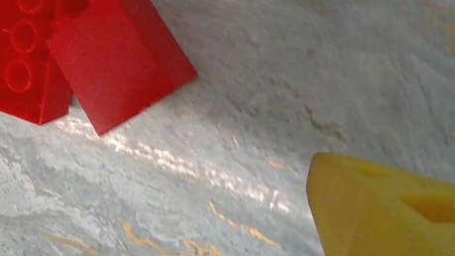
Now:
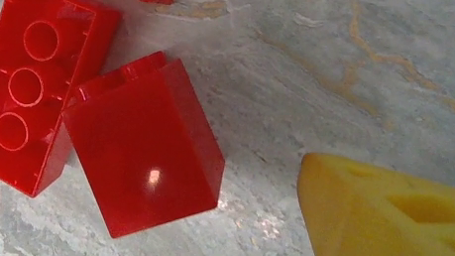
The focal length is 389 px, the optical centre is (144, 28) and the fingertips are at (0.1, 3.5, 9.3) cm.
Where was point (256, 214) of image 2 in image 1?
[232, 115]
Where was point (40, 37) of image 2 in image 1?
out of view
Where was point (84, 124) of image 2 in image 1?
[64, 46]
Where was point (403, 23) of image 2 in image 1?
out of view
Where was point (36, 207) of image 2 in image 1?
[55, 151]
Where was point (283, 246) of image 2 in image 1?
[260, 139]
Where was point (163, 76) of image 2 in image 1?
out of view
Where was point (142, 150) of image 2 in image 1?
[110, 57]
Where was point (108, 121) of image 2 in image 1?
[81, 39]
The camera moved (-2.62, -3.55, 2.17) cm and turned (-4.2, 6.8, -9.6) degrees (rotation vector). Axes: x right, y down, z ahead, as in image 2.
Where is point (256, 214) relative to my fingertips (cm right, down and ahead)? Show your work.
In image 1: (232, 115)
Lens distortion: small
With the camera's turn undone = (232, 115) rotated by (4.2, -6.8, 9.6) degrees = (171, 94)
Shift in y = 94 - 214 = -120 px
Pixels from centre = 94 - 28 = 66 px
Depth = (focal length * move down - pixels from centre * move ahead) / shift = (389 * (-3.55) - 66 * 2.17) / (-120) = (-1380.95 - 143.22) / (-120) = -1524.17 / (-120) = 12.7 cm
Right of the camera = (x - centre x) * depth / focal length = (256 - 144) * 12.7 / 389 = 3.7 cm
Down from the camera = (y - centre y) * depth / focal length = (214 - 28) * 12.7 / 389 = 6.1 cm
Offset = (right, down, depth) - fingertips = (3.7, 6.1, 12.7) - (0.1, 3.5, 9.3) = (3.6, 2.6, 3.4) cm
Would closing now pinch that exact spot? no
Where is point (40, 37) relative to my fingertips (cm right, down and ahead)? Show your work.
In image 1: out of view, so can't triangulate
Estimated depth: about 12.3 cm
Right of the camera = (x - centre x) * depth / focal length = (40 - 144) * 12.3 / 389 = -3.3 cm
Down from the camera = (y - centre y) * depth / focal length = (37 - 28) * 12.3 / 389 = 0.3 cm
Offset = (right, down, depth) - fingertips = (-3.3, 0.3, 12.3) - (0.1, 3.5, 9.3) = (-3.4, -3.2, 3.0) cm
Would closing now pinch that exact spot? no
